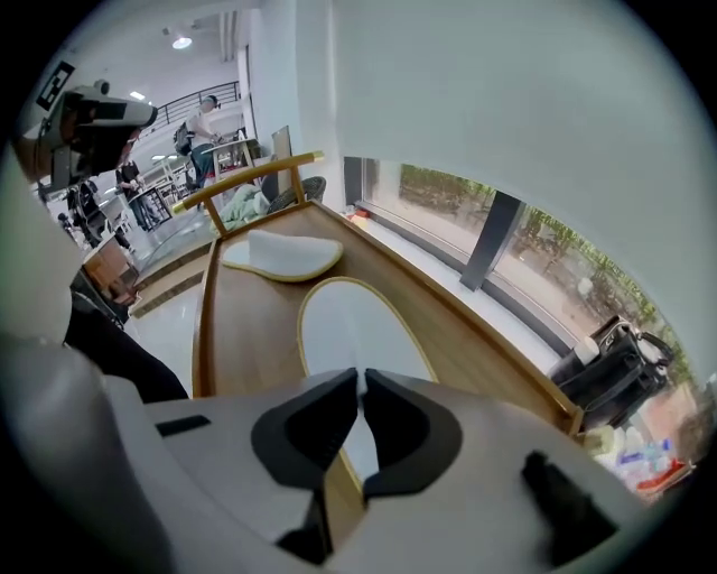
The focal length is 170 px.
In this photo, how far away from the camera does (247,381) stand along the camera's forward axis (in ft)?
0.471

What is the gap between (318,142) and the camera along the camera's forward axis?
2.501ft

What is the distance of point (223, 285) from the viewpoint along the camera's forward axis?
0.247 metres

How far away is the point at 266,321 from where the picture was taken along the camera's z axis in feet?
0.643

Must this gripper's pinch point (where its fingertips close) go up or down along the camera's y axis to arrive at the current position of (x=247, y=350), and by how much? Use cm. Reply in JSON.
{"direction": "down", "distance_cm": 2.2}

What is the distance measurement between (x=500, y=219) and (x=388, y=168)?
779 millimetres

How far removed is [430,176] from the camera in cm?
71.0

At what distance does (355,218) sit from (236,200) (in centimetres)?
81.2

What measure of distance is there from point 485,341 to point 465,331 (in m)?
0.025

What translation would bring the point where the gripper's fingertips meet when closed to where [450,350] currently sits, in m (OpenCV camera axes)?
(0.096, 0.012, 0.048)

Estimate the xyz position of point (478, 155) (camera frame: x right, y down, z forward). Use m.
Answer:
(0.304, -0.345, 0.325)

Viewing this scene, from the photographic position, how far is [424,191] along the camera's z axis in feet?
2.571

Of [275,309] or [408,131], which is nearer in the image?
[275,309]

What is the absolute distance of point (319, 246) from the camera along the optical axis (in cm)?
25.3

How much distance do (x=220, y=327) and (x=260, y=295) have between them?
74 mm

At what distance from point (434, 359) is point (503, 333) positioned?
0.512 meters

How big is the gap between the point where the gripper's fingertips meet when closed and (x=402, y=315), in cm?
9.5

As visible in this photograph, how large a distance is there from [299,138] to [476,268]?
3.608ft

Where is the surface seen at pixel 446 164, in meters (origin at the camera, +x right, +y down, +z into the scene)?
(0.252, -0.370, 0.415)

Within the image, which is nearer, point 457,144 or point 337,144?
point 457,144

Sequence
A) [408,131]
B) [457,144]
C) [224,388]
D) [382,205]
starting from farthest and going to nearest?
[382,205]
[408,131]
[457,144]
[224,388]

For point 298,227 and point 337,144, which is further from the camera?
point 337,144

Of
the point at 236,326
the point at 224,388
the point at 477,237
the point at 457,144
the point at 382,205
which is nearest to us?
the point at 224,388

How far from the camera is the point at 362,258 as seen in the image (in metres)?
0.264

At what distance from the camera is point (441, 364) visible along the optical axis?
146mm

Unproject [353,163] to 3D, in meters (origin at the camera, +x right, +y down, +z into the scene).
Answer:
(-0.059, -0.777, 0.925)

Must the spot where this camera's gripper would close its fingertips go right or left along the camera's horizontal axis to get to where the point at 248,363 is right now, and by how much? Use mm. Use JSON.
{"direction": "left", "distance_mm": 120}
